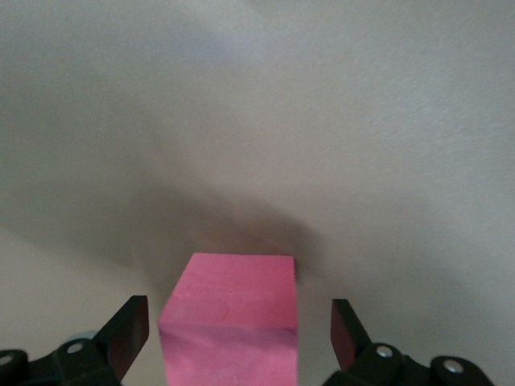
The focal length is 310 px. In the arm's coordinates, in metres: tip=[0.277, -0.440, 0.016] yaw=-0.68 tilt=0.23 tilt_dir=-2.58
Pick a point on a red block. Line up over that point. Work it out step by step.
Red block: at (228, 326)
Where the gripper would land: (240, 314)
Offset right in the picture ~ 0.001 m
Offset up in the picture ~ 0.023 m, ignoring height (the point only appears below the landing spot because of the viewpoint)
Picture right, in the arm's axes = (cos(yaw), sin(yaw)) = (cos(-0.68), sin(-0.68)) = (0.778, -0.629)
Picture up, in the arm's axes = (-sin(yaw), cos(yaw)) = (0.629, 0.778)
Move = offset right * picture right + offset up * picture up = 0.001 * (0.778, -0.629) + 0.023 * (0.629, 0.778) = (0.015, 0.017) m
Goal = tip + move = (0.277, -0.440) + (0.015, 0.017) = (0.292, -0.423) m
Distance to move = sqrt(0.015**2 + 0.017**2) = 0.023 m
Already lined up (within 0.02 m)? 0.023 >= 0.02, so no
